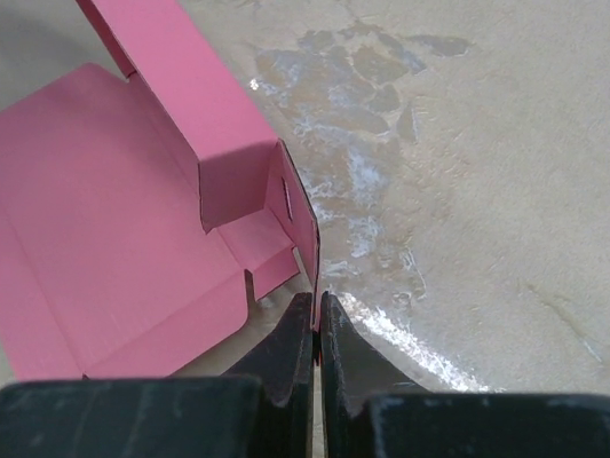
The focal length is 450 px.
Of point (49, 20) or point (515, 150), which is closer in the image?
point (515, 150)

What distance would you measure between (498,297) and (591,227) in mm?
59

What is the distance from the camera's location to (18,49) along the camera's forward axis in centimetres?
26.0

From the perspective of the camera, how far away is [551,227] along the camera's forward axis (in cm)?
21.2

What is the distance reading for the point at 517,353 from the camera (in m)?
0.20

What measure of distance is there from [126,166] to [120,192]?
0.01 meters

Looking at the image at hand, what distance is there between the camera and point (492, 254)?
0.21 metres

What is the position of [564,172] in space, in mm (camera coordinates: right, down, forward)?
(130, -28, 220)

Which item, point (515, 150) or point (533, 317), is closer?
point (533, 317)

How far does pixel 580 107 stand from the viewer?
0.23 meters

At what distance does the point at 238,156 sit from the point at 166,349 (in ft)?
0.33

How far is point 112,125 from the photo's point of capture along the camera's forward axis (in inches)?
8.50

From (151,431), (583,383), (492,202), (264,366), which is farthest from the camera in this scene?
(492,202)

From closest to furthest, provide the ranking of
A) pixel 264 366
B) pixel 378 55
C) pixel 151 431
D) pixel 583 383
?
pixel 151 431
pixel 264 366
pixel 583 383
pixel 378 55

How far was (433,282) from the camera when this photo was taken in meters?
0.21

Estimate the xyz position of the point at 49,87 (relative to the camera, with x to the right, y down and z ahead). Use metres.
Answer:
(-0.125, -0.069, 0.227)

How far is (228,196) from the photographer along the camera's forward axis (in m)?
0.13

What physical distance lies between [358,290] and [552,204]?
0.342 feet

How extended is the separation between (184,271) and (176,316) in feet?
0.06

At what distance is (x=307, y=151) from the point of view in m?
0.23

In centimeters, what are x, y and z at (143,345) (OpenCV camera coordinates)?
(-6.6, 4.7, 18.3)

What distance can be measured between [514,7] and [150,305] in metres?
0.25
